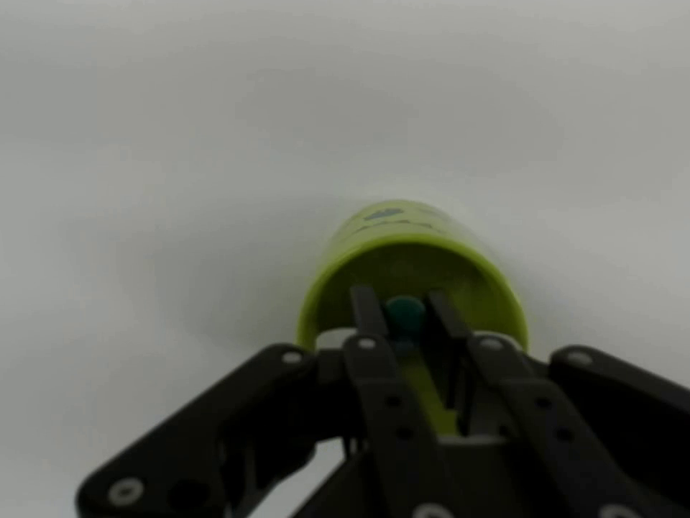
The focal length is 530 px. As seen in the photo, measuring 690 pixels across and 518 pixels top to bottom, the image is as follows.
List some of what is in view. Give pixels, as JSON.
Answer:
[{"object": "mug", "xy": [398, 219]}]

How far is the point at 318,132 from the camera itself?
26.7cm

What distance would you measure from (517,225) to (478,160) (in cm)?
3.9

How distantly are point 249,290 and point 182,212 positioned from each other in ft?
0.18

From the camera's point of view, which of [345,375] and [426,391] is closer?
[345,375]

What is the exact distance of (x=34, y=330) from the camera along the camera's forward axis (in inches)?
12.14

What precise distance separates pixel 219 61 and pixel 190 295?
0.417 ft

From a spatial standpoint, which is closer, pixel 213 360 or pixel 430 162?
pixel 430 162

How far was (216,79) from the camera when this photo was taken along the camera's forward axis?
26.3 centimetres

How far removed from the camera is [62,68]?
0.874 ft

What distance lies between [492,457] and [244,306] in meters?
0.22

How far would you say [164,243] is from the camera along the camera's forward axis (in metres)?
0.29

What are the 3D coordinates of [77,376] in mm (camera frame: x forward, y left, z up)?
(315, 165, -73)

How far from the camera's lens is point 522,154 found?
26.4cm

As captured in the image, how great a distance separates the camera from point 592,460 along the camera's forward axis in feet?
0.28

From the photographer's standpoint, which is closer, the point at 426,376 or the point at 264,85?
the point at 426,376

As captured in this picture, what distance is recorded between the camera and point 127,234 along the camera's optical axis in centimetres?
28.8

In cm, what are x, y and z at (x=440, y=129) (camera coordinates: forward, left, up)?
(26.3, -4.6, 6.4)
